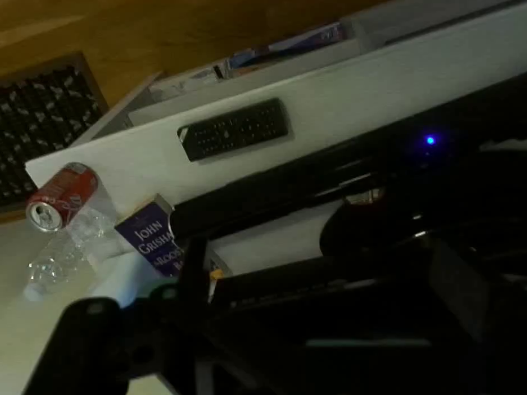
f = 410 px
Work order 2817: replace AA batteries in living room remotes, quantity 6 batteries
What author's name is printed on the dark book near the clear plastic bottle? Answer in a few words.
John Grisham

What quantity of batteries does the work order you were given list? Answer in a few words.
6 batteries

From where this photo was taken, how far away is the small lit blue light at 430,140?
About 53 cm.

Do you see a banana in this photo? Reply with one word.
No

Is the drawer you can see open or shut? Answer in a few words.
It is open

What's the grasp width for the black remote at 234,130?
About 6 cm.

